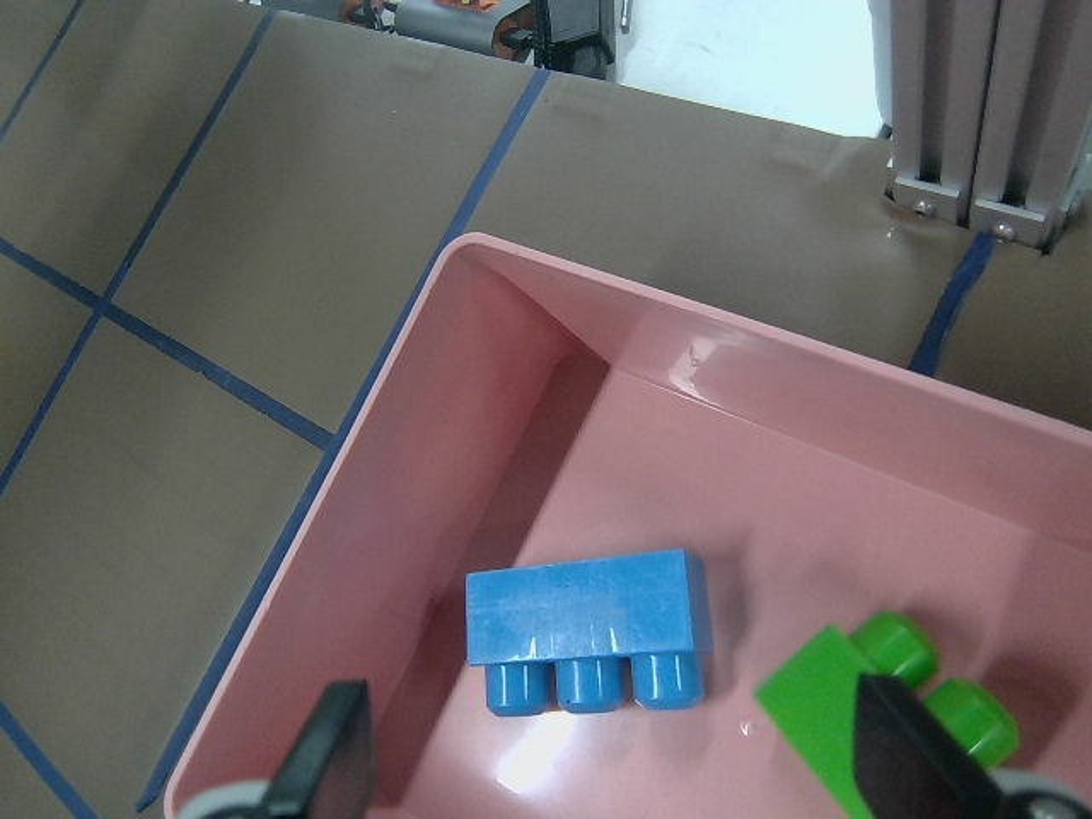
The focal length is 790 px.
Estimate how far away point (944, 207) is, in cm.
33.4
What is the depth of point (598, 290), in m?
0.26
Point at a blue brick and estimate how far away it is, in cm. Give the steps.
Location: (567, 621)
Edges: (468, 642), (709, 626)
Apparent size = √((709 − 468)² + (642 − 626)²) = 242 px
True size ≈ 9.8 cm
Depth = focal length × true size / apparent size = 790 × 9.8 / 242 = 32.0 cm
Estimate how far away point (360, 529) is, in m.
0.31
